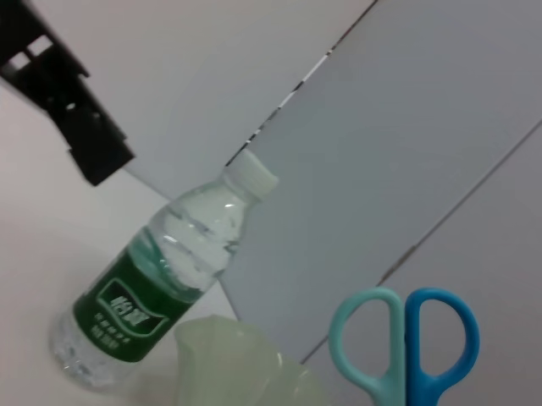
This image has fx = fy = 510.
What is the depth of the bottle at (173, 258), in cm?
32.1
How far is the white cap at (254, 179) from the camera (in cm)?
32.6
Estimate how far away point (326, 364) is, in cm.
51.3
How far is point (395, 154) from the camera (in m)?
0.60
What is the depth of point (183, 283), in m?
0.31
